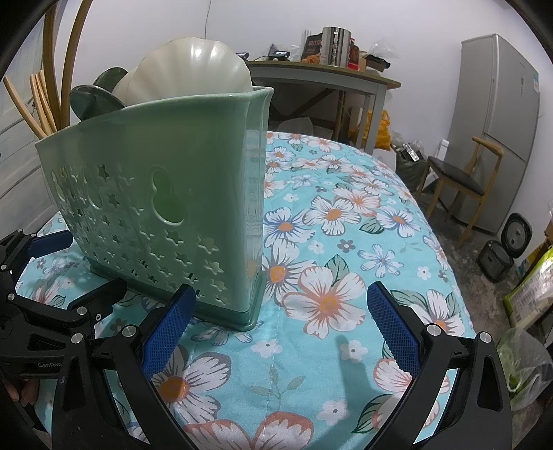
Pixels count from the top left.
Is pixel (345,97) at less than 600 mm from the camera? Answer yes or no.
No

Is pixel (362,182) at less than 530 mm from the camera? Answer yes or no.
Yes

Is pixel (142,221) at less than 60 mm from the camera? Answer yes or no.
No

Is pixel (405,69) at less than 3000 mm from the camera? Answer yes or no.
Yes

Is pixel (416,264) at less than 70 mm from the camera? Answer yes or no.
No

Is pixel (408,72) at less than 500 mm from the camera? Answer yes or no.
No

